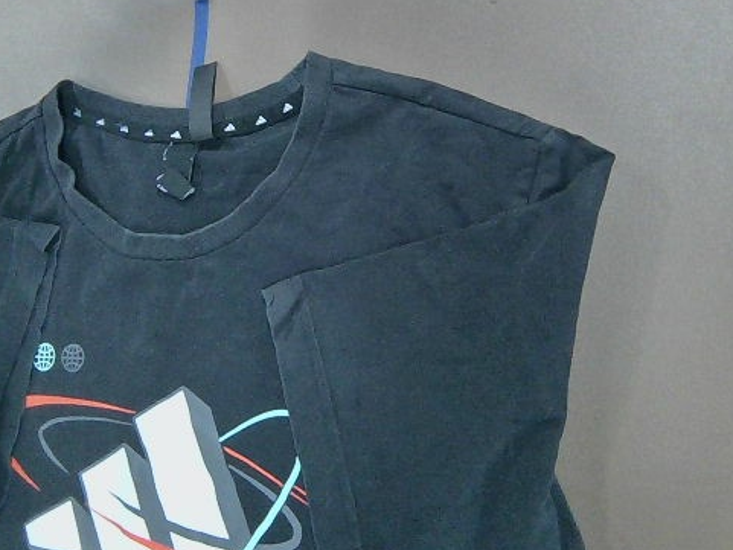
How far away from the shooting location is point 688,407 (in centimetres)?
34.1

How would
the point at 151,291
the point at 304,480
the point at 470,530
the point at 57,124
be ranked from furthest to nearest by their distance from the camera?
1. the point at 57,124
2. the point at 151,291
3. the point at 304,480
4. the point at 470,530

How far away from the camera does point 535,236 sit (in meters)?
0.361

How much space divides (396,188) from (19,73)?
29.7cm

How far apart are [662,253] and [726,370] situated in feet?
0.199

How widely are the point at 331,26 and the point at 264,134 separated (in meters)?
0.077

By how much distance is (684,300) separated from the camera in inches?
13.64

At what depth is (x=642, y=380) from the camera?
34.8 cm

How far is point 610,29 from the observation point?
37.1 centimetres

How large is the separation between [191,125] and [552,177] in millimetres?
216

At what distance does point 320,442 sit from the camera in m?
0.379

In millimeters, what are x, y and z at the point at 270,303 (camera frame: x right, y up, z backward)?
(-55, -16, -400)

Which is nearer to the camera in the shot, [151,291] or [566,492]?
[566,492]

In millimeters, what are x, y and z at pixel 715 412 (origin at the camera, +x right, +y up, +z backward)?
(160, -63, -337)

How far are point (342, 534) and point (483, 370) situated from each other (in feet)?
0.363

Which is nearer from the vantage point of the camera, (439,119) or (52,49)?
(439,119)

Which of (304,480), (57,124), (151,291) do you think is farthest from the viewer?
(57,124)

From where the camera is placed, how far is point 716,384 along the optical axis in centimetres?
33.8

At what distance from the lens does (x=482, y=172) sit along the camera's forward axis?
1.240 feet

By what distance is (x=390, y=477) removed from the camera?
14.43 inches

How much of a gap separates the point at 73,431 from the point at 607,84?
367mm

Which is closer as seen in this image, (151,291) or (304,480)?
(304,480)

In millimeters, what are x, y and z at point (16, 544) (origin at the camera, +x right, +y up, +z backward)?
(-215, -165, -429)
